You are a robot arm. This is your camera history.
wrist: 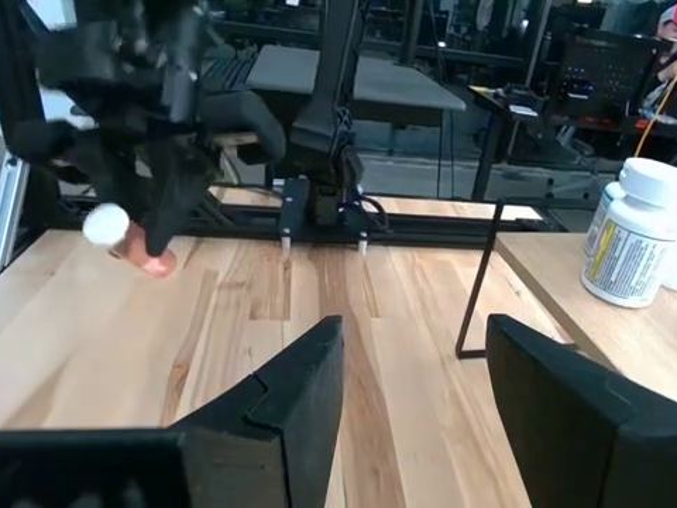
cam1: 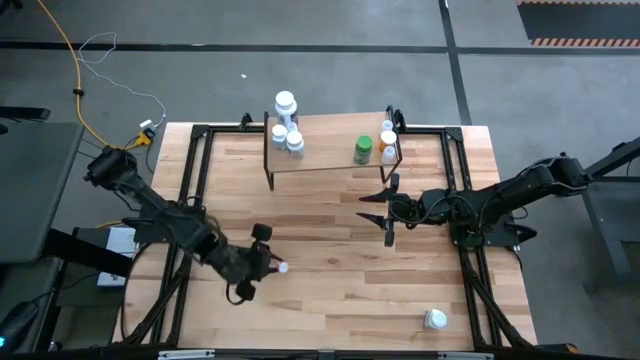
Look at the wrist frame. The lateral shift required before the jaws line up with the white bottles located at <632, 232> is 15.3 cm to the right.
